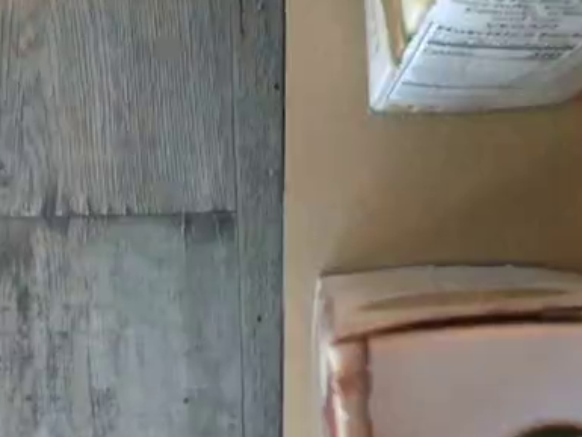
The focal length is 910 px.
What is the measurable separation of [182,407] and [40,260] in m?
0.09

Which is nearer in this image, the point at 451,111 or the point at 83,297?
the point at 451,111

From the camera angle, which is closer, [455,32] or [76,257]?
[455,32]

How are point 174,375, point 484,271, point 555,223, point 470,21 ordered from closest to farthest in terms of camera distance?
point 470,21 < point 484,271 < point 555,223 < point 174,375

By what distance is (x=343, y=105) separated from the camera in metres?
0.31

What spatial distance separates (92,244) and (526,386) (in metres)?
0.31

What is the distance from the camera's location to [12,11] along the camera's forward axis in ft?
1.32

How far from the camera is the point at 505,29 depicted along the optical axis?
188 mm

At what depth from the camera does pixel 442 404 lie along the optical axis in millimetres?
115

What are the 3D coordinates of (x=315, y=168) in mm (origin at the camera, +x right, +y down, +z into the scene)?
(8, -17, 314)

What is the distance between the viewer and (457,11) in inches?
7.02

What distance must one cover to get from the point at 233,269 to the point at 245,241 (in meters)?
0.01

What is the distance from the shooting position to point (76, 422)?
1.293 feet

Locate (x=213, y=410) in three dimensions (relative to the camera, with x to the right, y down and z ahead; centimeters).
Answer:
(-3.3, 8.3, 39.2)

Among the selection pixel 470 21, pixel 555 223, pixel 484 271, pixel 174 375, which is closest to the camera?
pixel 470 21

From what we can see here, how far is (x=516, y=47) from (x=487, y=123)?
0.11 metres

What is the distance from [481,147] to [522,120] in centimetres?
1.6

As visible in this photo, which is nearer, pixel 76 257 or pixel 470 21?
pixel 470 21

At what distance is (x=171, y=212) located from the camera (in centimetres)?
39.6

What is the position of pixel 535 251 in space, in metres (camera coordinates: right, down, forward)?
(0.083, 0.011, 0.308)

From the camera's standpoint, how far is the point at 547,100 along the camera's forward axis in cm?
29.4

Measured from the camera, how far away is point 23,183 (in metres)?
0.40

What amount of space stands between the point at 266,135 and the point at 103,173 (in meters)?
0.07
